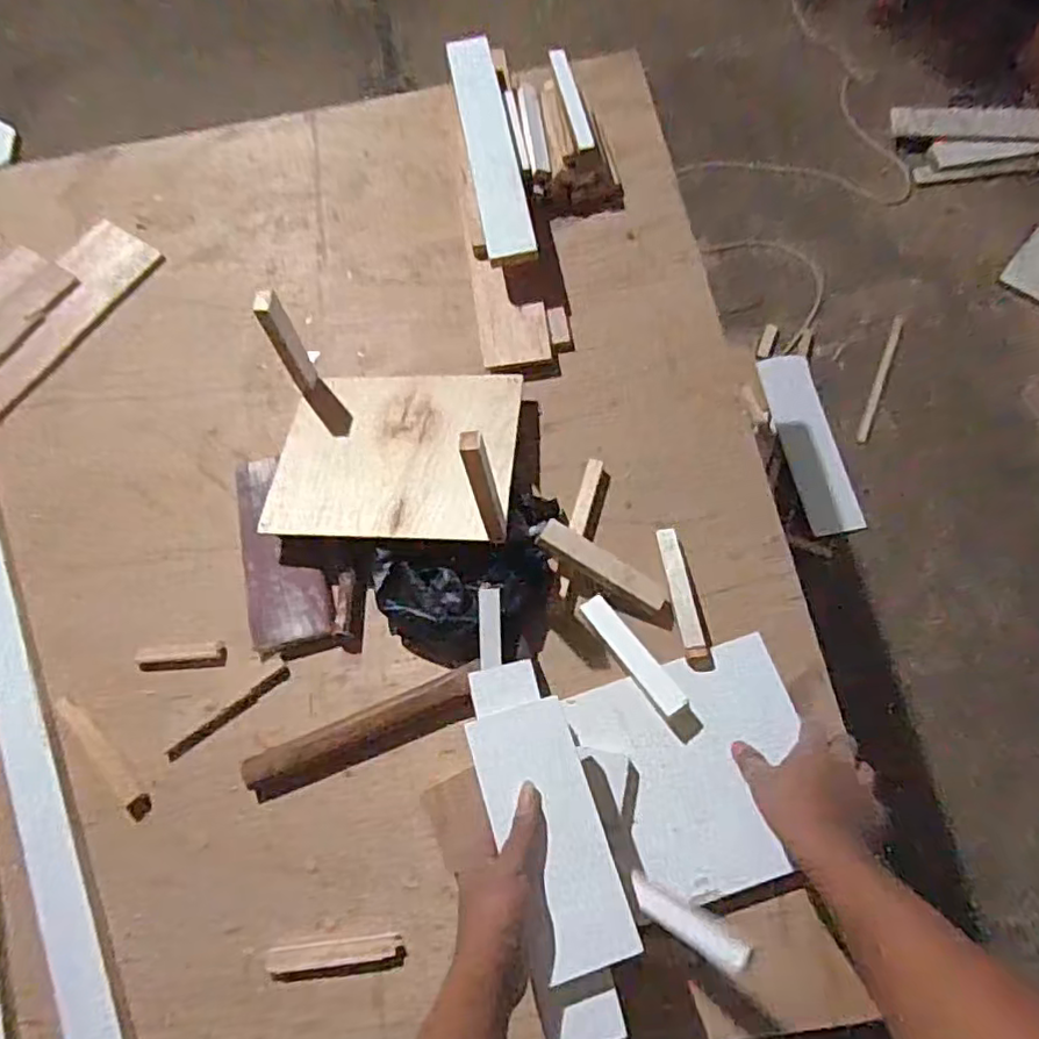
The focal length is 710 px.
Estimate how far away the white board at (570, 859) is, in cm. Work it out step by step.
Edges: (505, 708), (593, 973)
True size ≈ 22.3 cm
Apparent size = √((593 - 505)² + (973 - 708)²) = 279 px
Depth = focal length × true size / apparent size = 710 × 22.3 / 279 = 56.7 cm
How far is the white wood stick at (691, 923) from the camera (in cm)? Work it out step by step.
Edges: (630, 879), (749, 965)
True size ≈ 11.9 cm
Apparent size = √((749 - 630)² + (965 - 879)²) = 147 px
Depth = focal length × true size / apparent size = 710 × 11.9 / 147 = 57.5 cm
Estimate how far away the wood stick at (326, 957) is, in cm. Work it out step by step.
Edges: (265, 961), (405, 943)
True size ≈ 13.3 cm
Apparent size = √((405 - 265)² + (961 - 943)²) = 141 px
Depth = focal length × true size / apparent size = 710 × 13.3 / 141 = 67.0 cm
